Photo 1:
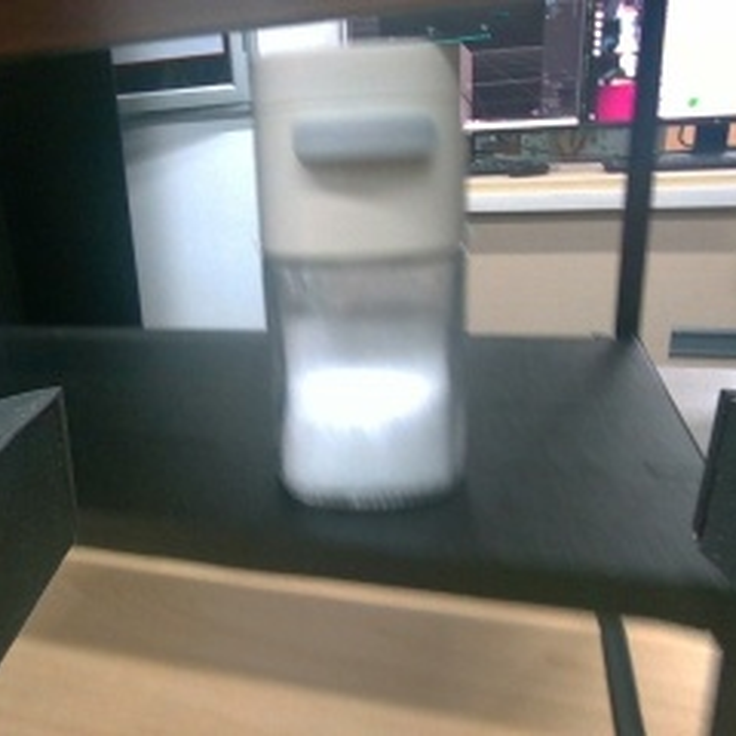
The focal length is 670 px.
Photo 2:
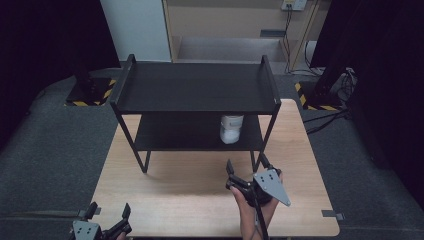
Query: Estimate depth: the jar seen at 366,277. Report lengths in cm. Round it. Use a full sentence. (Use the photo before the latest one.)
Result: The range from the camera to the jar seen at 366,277 is 17 centimeters.
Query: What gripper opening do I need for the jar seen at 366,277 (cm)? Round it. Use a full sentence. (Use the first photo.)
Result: The real width of the jar seen at 366,277 is roughly 5 centimeters.
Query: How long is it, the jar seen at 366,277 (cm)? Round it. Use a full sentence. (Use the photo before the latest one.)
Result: The physical length of the jar seen at 366,277 comes to roughly 12 centimeters.
